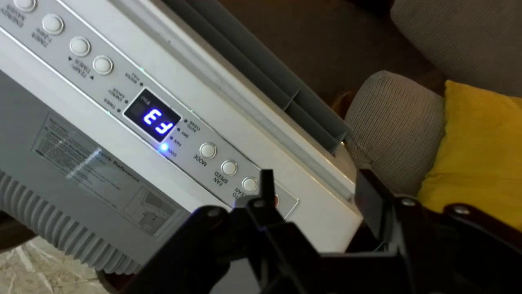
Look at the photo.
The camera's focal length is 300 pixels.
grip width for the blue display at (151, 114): 4.0 centimetres
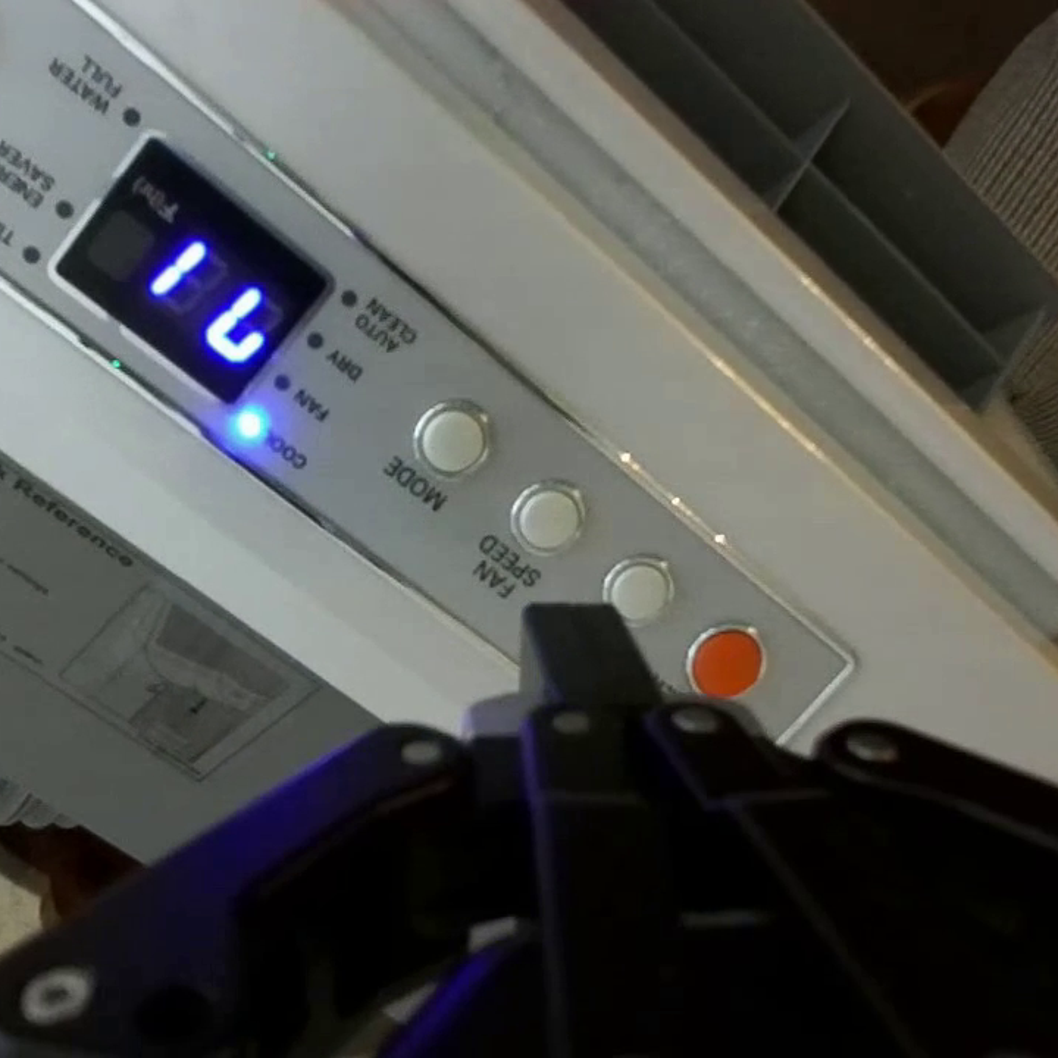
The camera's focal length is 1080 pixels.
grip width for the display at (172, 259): 4.0 centimetres
